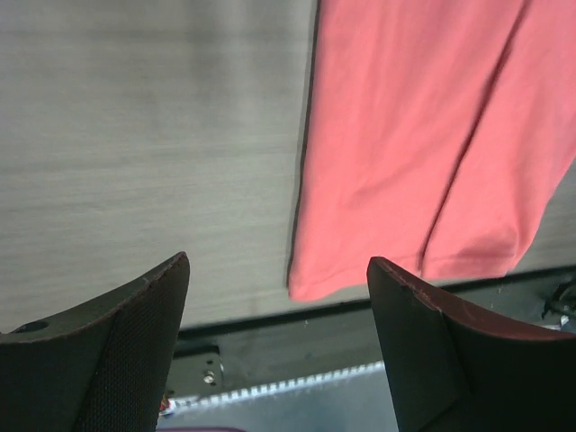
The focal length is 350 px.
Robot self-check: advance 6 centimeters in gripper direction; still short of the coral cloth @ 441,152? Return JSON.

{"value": true}

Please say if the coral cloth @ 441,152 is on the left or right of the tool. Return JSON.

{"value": "right"}

